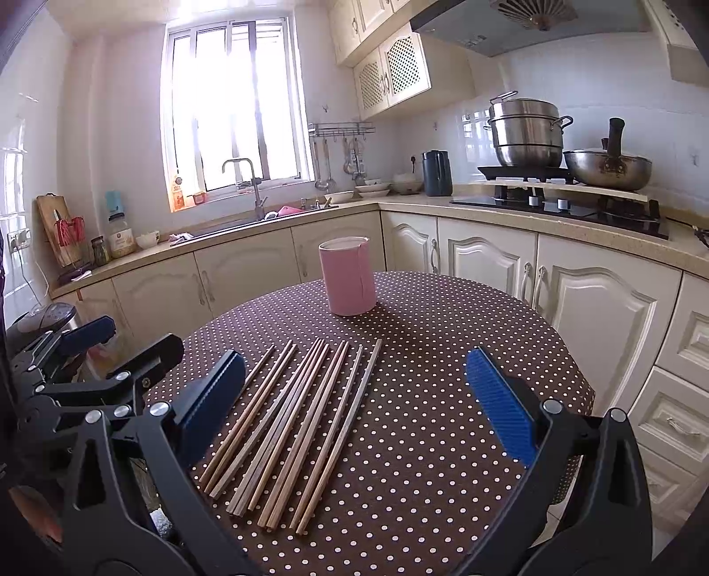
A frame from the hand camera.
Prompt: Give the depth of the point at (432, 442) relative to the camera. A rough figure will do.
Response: 0.19 m

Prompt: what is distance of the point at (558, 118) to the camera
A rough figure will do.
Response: 0.62 m

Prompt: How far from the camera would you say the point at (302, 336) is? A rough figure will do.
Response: 0.40 m

